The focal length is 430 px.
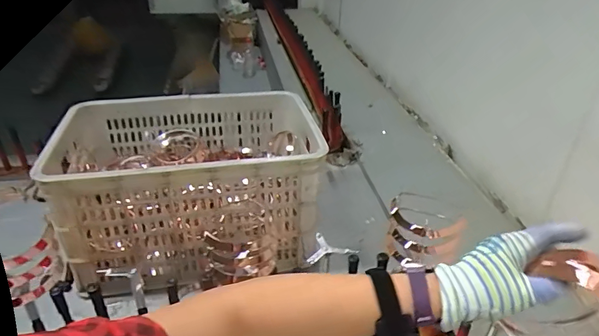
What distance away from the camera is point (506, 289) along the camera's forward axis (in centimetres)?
38.8

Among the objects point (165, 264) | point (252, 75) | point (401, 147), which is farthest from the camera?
point (252, 75)

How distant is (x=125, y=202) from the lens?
0.774m

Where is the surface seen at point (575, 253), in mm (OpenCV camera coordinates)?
(265, 82, 409)

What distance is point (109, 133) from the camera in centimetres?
100.7

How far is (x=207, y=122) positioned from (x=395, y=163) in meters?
0.702

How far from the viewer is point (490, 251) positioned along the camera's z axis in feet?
1.342

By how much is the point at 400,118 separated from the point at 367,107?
0.480 ft

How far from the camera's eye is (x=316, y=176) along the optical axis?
2.708 feet

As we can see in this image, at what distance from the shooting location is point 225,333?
0.378 meters

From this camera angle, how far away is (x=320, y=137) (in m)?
0.958

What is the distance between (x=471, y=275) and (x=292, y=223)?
50.2 cm

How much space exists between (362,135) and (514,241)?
118.7cm

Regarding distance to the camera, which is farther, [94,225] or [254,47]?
[254,47]

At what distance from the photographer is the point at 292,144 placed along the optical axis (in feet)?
3.439

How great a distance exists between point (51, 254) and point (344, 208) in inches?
28.34

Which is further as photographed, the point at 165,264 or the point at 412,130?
the point at 412,130

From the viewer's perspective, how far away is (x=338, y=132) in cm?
136.1

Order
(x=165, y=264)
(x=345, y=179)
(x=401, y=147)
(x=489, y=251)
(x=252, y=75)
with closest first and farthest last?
(x=489, y=251) < (x=165, y=264) < (x=345, y=179) < (x=401, y=147) < (x=252, y=75)

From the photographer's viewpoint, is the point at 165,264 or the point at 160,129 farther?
the point at 160,129

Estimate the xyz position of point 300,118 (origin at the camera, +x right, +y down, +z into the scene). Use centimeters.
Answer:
(0.3, -12.6, 108.8)

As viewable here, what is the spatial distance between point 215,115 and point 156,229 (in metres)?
0.348

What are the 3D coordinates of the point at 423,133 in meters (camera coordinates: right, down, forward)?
(0.456, -0.126, 1.568)
